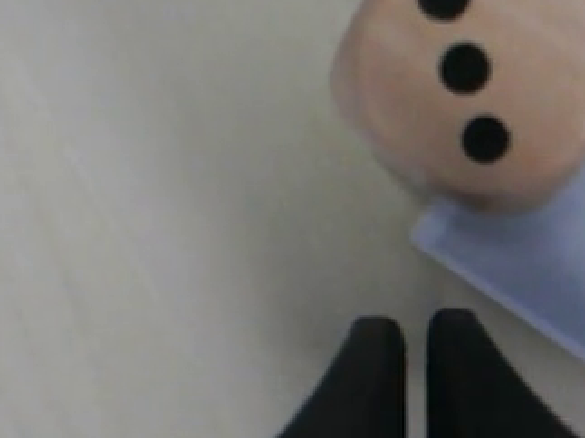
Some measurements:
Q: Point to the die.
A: (493, 53)
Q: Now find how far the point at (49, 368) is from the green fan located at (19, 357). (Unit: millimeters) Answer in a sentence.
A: I can't tell, because I don't see any green fan.
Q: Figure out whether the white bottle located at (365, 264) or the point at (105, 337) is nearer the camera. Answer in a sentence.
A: The camera can't see the white bottle from here.
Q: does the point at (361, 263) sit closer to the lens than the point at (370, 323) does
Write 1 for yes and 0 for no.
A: 0
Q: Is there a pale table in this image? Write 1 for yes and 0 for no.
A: 1
